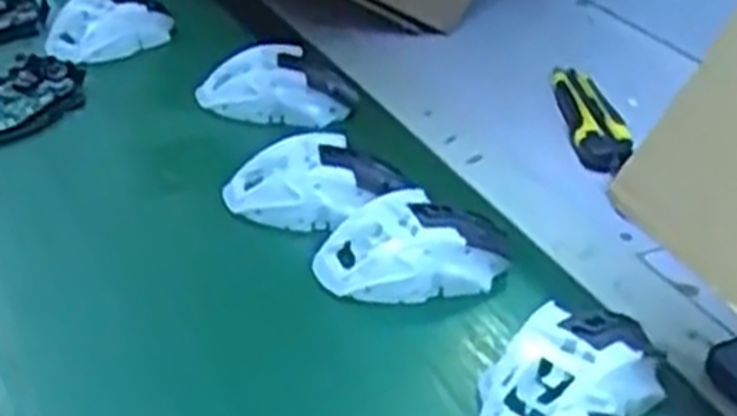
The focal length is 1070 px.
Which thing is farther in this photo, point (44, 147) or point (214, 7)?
point (214, 7)

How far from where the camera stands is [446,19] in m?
0.961

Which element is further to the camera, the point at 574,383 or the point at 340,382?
the point at 340,382

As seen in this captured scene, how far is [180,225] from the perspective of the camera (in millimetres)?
684

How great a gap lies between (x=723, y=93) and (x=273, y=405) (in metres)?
0.373

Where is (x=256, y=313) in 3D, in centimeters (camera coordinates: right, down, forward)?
(-7.5, 7.0, 70.7)

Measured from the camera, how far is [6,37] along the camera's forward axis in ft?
2.725

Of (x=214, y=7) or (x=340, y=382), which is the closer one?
(x=340, y=382)

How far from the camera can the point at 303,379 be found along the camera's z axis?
724 mm

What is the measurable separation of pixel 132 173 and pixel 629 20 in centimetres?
57.9

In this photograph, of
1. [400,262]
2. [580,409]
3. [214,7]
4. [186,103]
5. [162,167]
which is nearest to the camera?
[580,409]

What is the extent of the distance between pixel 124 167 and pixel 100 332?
0.374ft

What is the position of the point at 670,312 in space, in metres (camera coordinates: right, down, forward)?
(0.170, 0.059, 0.615)

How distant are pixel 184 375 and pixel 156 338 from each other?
0.036 metres

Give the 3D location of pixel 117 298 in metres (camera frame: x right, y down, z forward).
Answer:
(-0.168, 0.060, 0.705)

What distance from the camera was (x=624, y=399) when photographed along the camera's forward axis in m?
0.519

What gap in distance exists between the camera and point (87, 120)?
2.420 ft

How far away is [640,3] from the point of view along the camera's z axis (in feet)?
3.478

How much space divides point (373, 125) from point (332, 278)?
7.73 inches

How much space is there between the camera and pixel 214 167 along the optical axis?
68.4cm

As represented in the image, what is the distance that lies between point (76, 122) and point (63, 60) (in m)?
0.075

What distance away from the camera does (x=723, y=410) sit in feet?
1.813

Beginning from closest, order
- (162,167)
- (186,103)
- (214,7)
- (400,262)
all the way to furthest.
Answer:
(400,262) → (162,167) → (186,103) → (214,7)
